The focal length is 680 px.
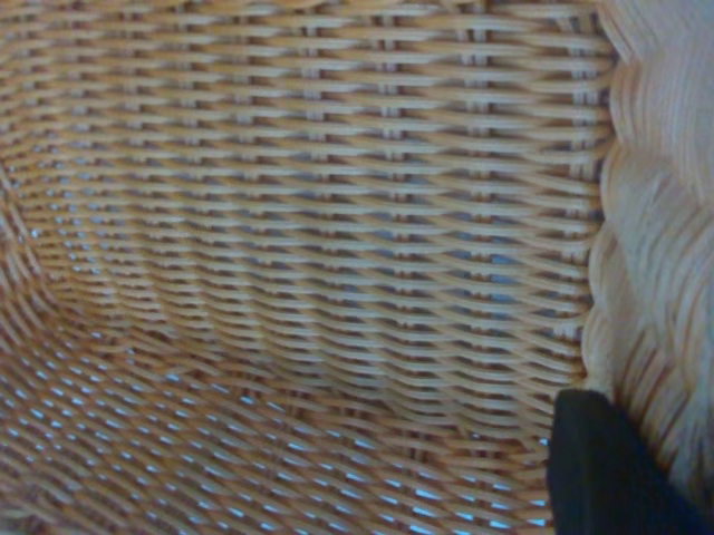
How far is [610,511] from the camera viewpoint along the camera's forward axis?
0.275ft

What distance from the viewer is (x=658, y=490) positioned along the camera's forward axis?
8.9 cm

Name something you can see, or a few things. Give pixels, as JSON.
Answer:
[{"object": "weave", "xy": [312, 223]}]

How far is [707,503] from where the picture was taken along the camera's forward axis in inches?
3.66

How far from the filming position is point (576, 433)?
107 mm

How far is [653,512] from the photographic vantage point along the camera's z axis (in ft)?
0.27

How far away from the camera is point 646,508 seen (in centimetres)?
8.5
